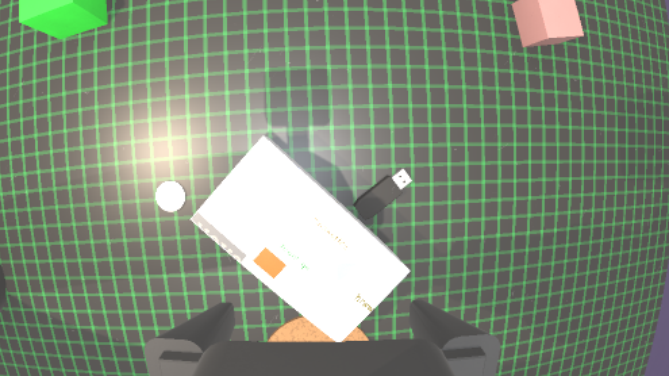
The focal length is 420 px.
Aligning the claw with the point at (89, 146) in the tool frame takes 19 cm to the left and 6 cm up.
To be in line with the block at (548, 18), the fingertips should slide 18 cm to the right.
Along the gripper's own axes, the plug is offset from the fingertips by 5 cm to the right, 2 cm up and 16 cm forward.
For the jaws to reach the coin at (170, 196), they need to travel 12 cm to the left, 2 cm up and 16 cm forward.
